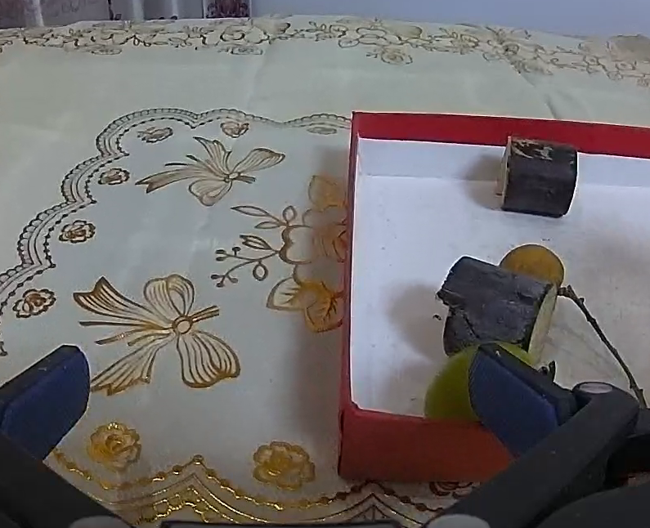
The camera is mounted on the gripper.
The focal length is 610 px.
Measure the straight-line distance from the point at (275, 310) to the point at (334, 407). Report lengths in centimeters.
About 5.1 centimeters, straight-line.
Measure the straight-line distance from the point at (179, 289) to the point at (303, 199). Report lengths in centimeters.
About 8.5 centimeters, straight-line.
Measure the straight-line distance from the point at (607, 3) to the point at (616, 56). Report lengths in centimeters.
About 60.1 centimeters, straight-line.
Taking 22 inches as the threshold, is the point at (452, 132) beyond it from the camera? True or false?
false
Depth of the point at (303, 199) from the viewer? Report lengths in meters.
Estimated at 0.297 meters.
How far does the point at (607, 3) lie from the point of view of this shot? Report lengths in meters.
About 0.984 meters from the camera.
